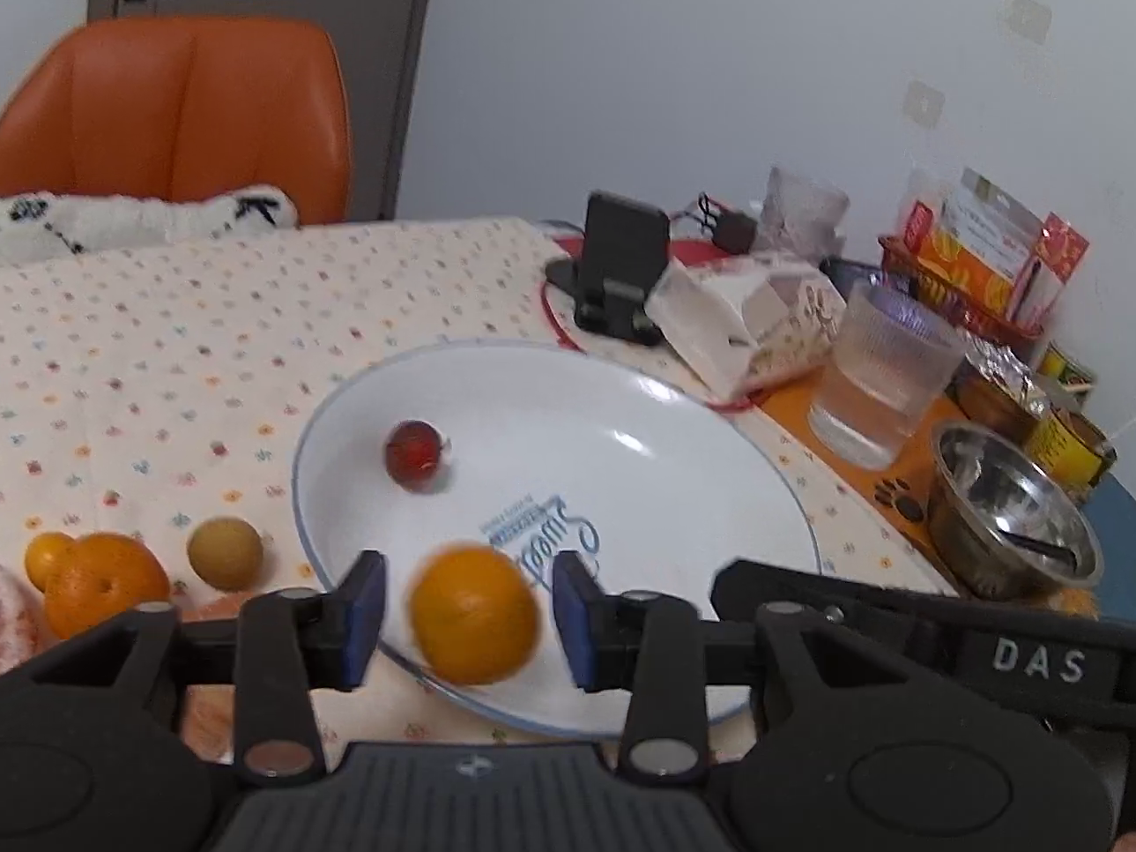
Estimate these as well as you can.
- To line the small red fruit at (415, 450) up horizontally with the round tan fruit at (226, 551) in the image, which way should it not slide, left or right?
- right
- Would denying that the round tan fruit at (226, 551) is to the left of the small red fruit at (415, 450) be a mistake?
- yes
